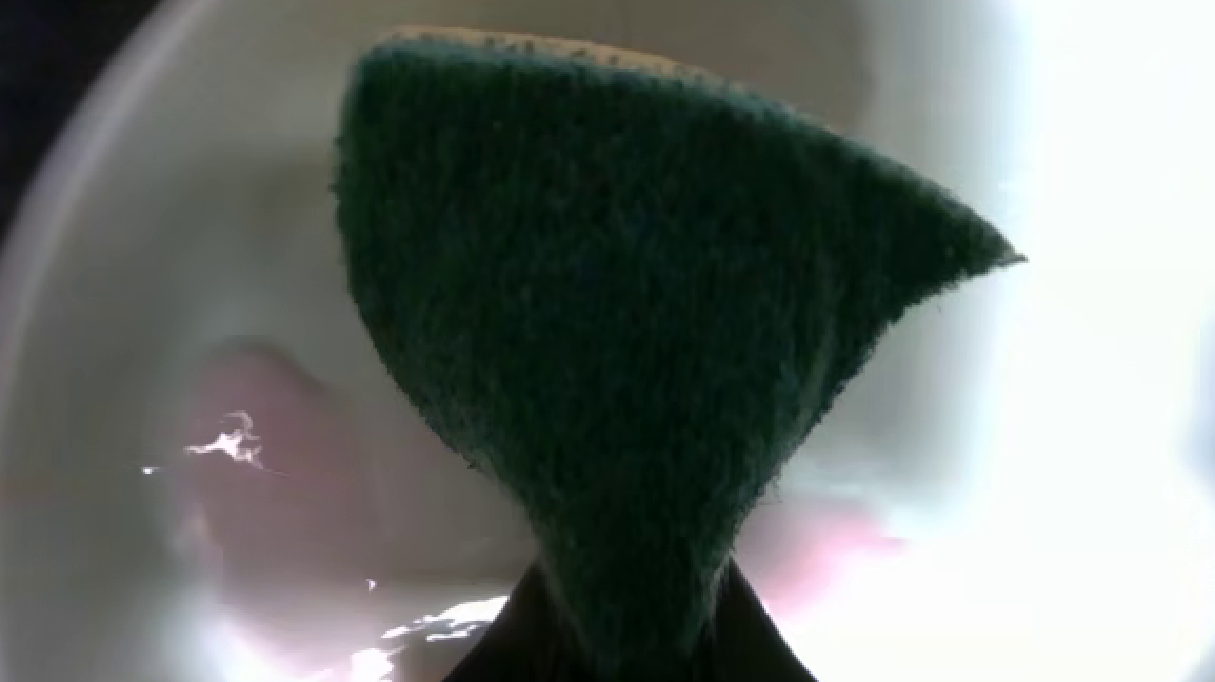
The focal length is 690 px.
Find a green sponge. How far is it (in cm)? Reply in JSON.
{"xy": [643, 257], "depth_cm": 6.4}
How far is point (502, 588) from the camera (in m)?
0.097
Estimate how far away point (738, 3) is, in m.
0.088
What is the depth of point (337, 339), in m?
0.088
